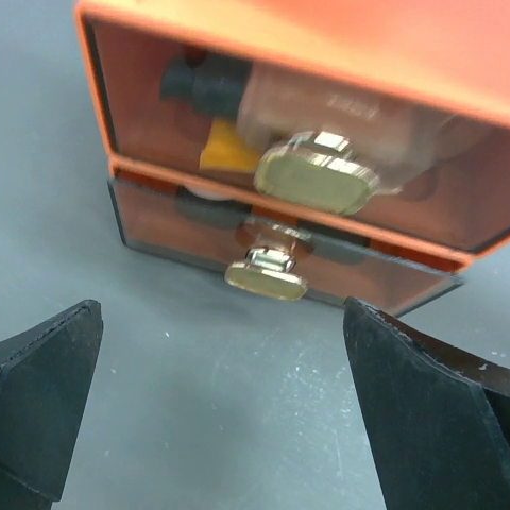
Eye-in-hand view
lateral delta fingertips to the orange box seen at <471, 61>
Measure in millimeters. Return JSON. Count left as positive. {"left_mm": -75}
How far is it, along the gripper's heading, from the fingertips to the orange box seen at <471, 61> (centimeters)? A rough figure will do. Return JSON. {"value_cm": 4}
